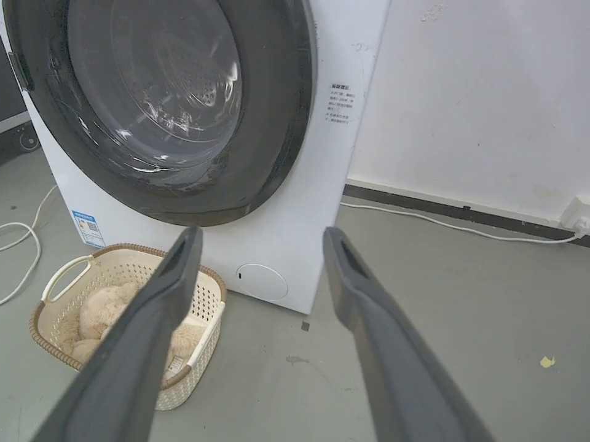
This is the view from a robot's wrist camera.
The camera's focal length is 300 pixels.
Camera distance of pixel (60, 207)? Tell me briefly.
I'd say 87.1 centimeters.
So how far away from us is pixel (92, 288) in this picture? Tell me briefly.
Roughly 55.2 centimeters from the viewpoint.
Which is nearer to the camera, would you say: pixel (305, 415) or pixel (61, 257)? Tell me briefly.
Looks like pixel (305, 415).
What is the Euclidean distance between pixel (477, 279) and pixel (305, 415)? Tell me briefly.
Looks like 58.4 centimeters.
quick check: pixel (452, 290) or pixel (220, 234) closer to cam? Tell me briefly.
Pixel (220, 234), it seems.
